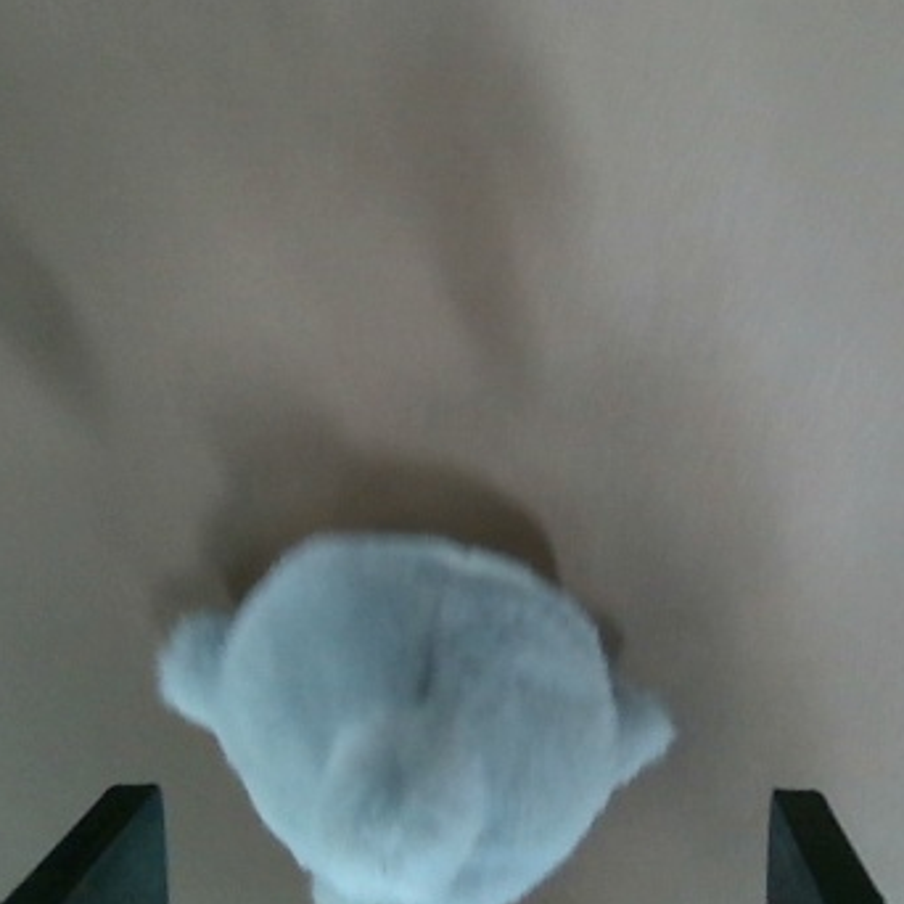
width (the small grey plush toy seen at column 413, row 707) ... 3 inches
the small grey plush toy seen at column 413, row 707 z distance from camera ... 8 inches
